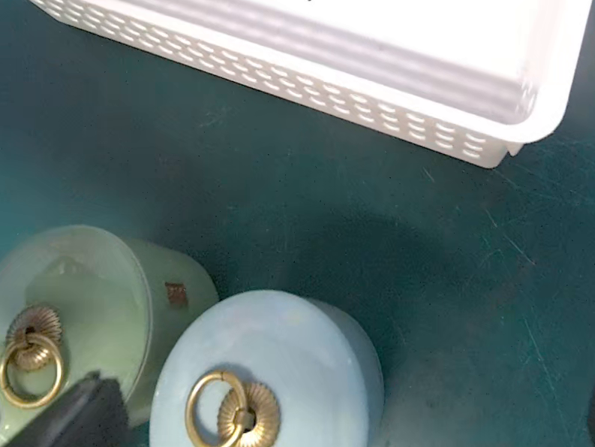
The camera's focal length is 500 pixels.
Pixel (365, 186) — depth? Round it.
0.29 m
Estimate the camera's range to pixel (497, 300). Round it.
0.27 m
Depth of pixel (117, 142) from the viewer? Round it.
0.33 m
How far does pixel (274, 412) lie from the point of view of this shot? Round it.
0.19 m
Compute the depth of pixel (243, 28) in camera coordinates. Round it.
0.33 m
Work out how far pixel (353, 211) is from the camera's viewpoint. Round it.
0.29 m
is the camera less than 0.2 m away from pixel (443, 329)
Nope
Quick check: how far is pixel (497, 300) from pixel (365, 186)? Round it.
0.09 m
